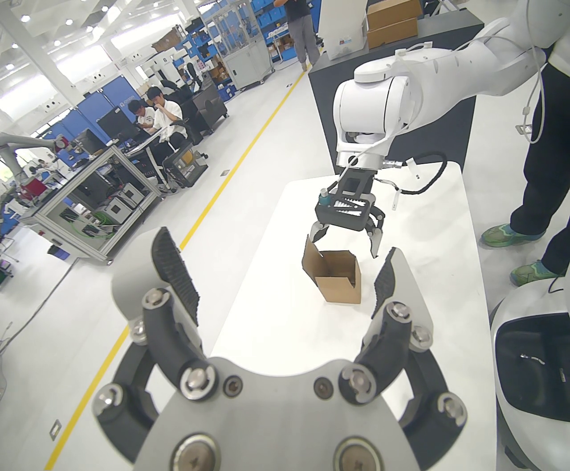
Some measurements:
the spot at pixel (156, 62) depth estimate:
12.0 ft
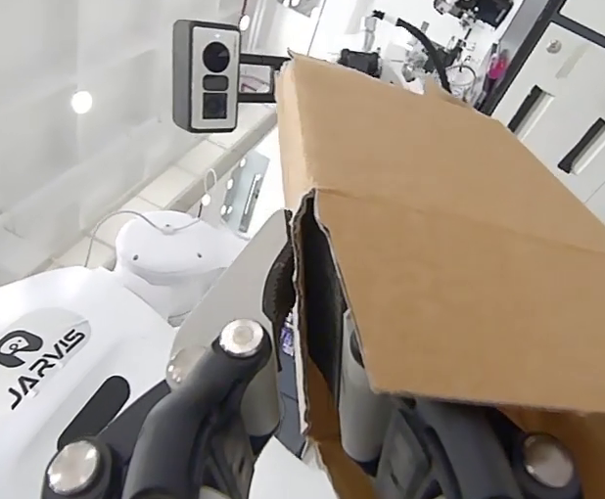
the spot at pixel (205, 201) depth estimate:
22.0 ft
